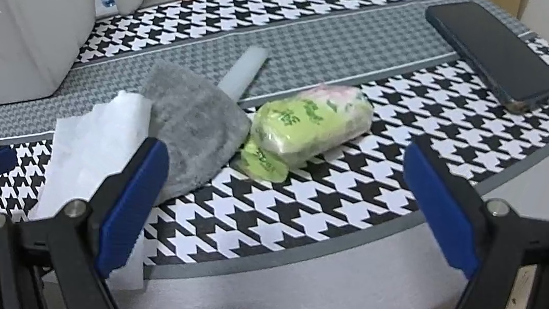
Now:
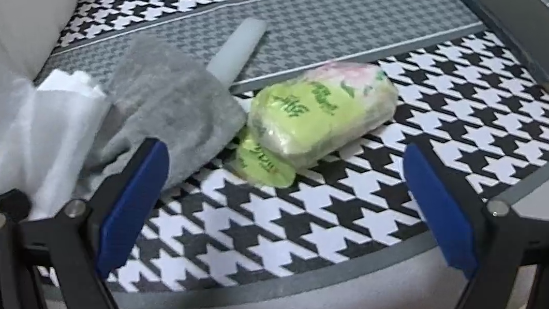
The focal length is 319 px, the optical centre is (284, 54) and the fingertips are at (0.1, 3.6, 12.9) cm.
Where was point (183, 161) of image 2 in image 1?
[209, 164]
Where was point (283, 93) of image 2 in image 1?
[280, 108]
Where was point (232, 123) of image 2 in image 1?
[241, 130]
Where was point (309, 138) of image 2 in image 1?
[300, 141]
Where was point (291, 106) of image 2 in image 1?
[286, 117]
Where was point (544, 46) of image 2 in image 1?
[509, 73]
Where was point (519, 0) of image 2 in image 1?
[491, 32]
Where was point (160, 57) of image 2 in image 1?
[179, 80]
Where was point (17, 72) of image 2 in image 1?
[43, 83]
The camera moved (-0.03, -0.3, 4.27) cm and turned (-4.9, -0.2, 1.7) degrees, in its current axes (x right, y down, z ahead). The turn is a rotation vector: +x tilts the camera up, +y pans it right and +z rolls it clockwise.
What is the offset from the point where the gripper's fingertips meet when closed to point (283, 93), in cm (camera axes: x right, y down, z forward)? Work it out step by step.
In image 1: (280, 108)
Lens distortion: small
Without the rotation = (280, 108) rotated by (4.9, 0.2, -1.7) degrees = (282, 80)
Parallax in y = 80 - 93 = -13 px
Pixels from centre = 80 - 54 = 26 px
Depth = (focal length * move down - pixels from centre * move ahead) / parallax = (319 * (-0.3) - 26 * 4.27) / (-13) = (-95.7 - 111.02) / (-13) = -206.72 / (-13) = 15.9 cm
Right of the camera = (x - centre x) * depth / focal length = (283 - 284) * 15.9 / 319 = 0.0 cm
Down from the camera = (y - centre y) * depth / focal length = (93 - 54) * 15.9 / 319 = 1.9 cm
Offset = (right, down, depth) - fingertips = (0.0, 1.9, 15.9) - (0.1, 3.6, 12.9) = (-0.1, -1.7, 3.0) cm
Would the fingertips close on that exact spot? no
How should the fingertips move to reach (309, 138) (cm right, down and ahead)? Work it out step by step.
In image 1: (300, 141)
Lens distortion: small
Without the rotation = (300, 141) rotated by (4.9, 0.2, -1.7) degrees = (303, 112)
Parallax in y = 112 - 138 = -26 px
Pixels from centre = 112 - 54 = 58 px
Depth = (focal length * move down - pixels from centre * move ahead) / parallax = (319 * (-0.3) - 58 * 4.27) / (-26) = (-95.7 - 247.66) / (-26) = -343.36 / (-26) = 13.2 cm
Right of the camera = (x - centre x) * depth / focal length = (309 - 284) * 13.2 / 319 = 1.0 cm
Down from the camera = (y - centre y) * depth / focal length = (138 - 54) * 13.2 / 319 = 3.5 cm
Offset = (right, down, depth) - fingertips = (1.0, 3.5, 13.2) - (0.1, 3.6, 12.9) = (0.9, -0.1, 0.3) cm
Would the fingertips close on that exact spot? yes
